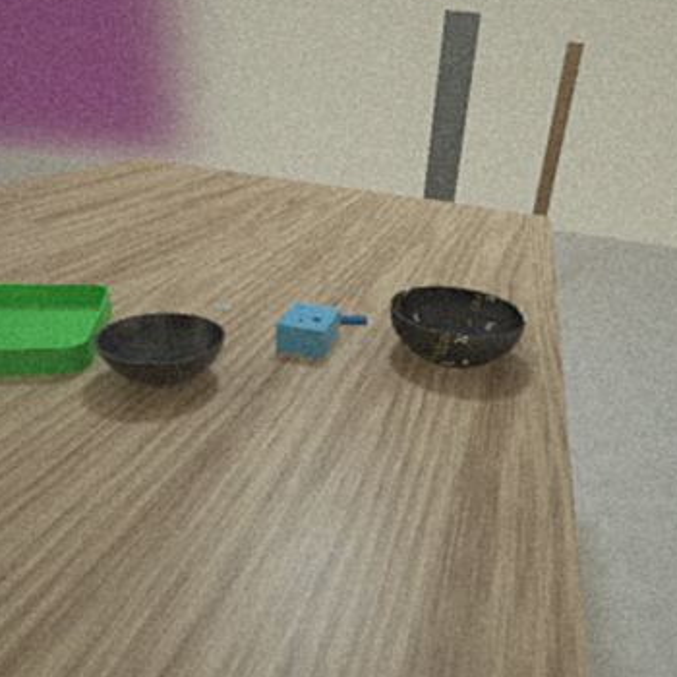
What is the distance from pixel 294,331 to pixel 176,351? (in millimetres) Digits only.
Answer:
114
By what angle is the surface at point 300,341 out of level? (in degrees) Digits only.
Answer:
90
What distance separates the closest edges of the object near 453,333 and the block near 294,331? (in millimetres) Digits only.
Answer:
54
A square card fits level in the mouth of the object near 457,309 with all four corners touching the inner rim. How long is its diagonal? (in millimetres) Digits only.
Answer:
141
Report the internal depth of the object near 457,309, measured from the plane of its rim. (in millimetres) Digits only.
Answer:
41
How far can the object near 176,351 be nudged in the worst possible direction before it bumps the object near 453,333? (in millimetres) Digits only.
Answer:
167
